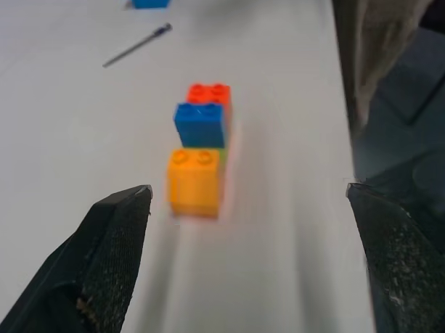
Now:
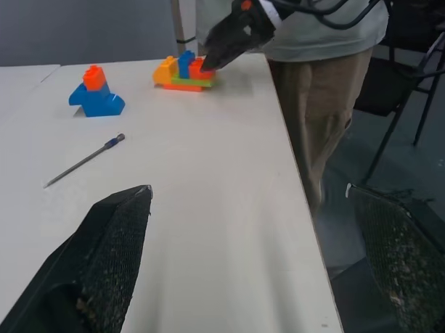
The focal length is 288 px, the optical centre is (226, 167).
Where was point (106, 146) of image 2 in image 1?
[154, 34]
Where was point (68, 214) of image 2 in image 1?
[123, 89]
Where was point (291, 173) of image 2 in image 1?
[330, 62]
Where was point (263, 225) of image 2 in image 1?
[295, 104]
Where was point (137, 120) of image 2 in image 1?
[183, 12]
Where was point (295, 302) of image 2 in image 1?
[316, 162]
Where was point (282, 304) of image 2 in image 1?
[304, 163]
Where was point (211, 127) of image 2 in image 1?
[255, 19]
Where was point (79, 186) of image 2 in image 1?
[131, 68]
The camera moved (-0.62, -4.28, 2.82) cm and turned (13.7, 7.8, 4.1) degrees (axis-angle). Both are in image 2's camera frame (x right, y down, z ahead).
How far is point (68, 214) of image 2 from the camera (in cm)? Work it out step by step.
Same point in image 1: (123, 89)
Lens distortion: small
With the camera's turn undone = (123, 89) rotated by (-13.7, -7.8, -4.1) degrees = (77, 166)
Parallax in y = 166 - 214 = -48 px
Pixels from centre = 166 - 167 = -1 px
Depth = (focal length * move down - pixels from centre * move ahead) / parallax = (288 * (-4.28) - (-1) * 2.82) / (-48) = (-1232.64 - (-2.82)) / (-48) = -1229.82 / (-48) = 25.6 cm
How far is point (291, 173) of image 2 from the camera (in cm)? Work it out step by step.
Same point in image 1: (330, 62)
Lens distortion: small
With the camera's turn undone = (330, 62) rotated by (-13.7, -7.8, -4.1) degrees = (278, 132)
Parallax in y = 132 - 173 = -41 px
Pixels from centre = 132 - 167 = -35 px
Depth = (focal length * move down - pixels from centre * move ahead) / parallax = (288 * (-4.28) - (-35) * 2.82) / (-41) = (-1232.64 - (-98.7)) / (-41) = -1133.94 / (-41) = 27.7 cm
